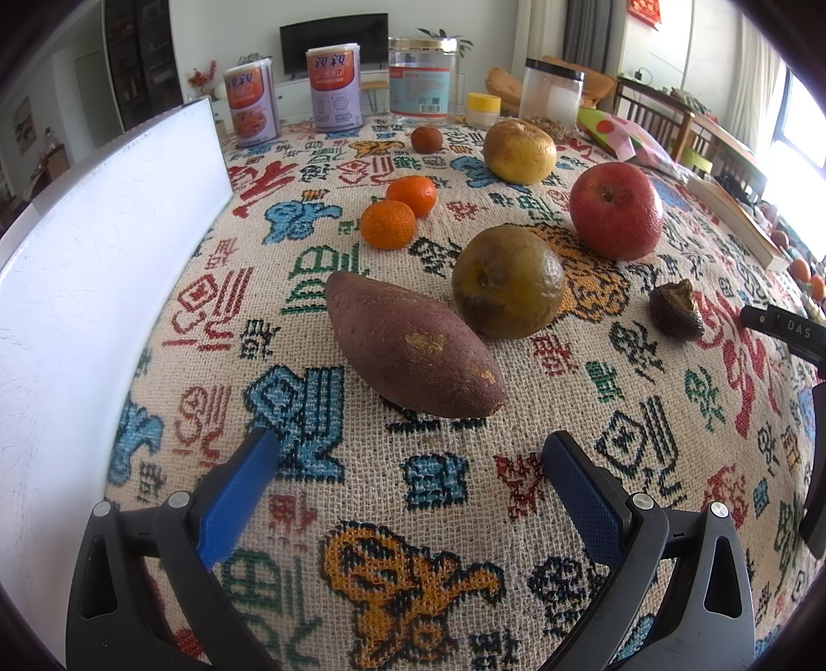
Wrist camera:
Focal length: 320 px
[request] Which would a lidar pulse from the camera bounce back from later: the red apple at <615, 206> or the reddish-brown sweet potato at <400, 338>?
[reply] The red apple.
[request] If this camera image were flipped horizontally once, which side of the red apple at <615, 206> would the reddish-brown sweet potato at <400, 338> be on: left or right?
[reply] Right.
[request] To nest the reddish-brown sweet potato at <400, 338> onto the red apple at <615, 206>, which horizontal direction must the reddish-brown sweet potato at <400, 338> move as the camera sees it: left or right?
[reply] Right.
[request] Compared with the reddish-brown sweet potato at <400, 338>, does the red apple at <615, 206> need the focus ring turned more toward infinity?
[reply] Yes.
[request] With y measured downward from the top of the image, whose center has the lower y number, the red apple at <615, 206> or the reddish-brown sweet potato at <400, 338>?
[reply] The red apple.
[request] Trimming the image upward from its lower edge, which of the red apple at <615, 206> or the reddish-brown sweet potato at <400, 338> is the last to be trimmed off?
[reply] The red apple.
